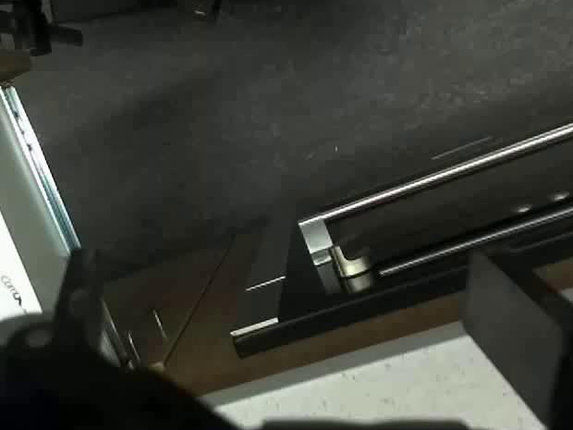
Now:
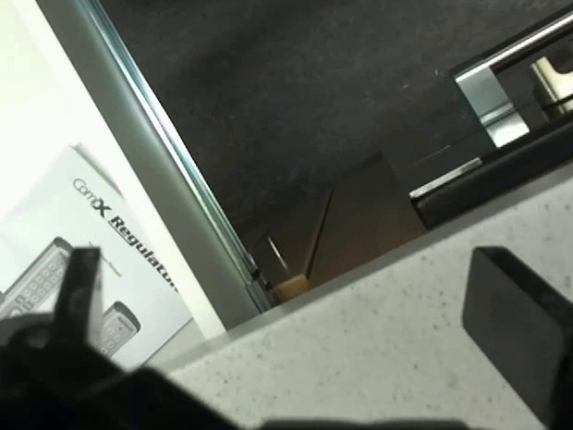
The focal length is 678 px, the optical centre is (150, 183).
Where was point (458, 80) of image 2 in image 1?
[301, 223]
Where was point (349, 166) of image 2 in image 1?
[255, 215]
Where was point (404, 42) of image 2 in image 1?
[314, 118]
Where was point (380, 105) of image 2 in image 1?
[287, 168]
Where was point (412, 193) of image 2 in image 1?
[235, 328]
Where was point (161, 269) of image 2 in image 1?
hidden
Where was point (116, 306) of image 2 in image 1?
hidden
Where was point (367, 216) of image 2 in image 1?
[227, 308]
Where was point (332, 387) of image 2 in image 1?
out of view
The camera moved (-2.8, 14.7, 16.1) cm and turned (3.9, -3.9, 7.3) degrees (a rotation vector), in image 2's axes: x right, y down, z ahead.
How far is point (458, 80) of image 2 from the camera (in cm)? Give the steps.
Match in image 1: (301, 223)
Lens distortion: small
With the camera's turn undone = (301, 223) rotated by (-3.9, 3.9, -7.3) degrees = (358, 248)
Shift in y = 248 - 80 = 168 px
Pixels from centre = 248 - 183 = 65 px
Depth = (focal length · move down - pixels from centre · move ahead) / shift = (678 · 14.7 - 65 · 16.1) / 168 = (9966.6 - 1046.5) / 168 = 8920.1 / 168 = 53.1 cm
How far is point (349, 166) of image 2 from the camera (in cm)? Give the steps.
Match in image 1: (255, 215)
Lens distortion: small
With the camera's turn undone = (255, 215) rotated by (-3.9, 3.9, -7.3) degrees = (310, 245)
Shift in y = 245 - 166 = 79 px
Pixels from centre = 245 - 183 = 62 px
Depth = (focal length · move down - pixels from centre · move ahead) / shift = (678 · 14.7 - 62 · 16.1) / 79 = (9966.6 - 998.2) / 79 = 8968.4 / 79 = 113.5 cm
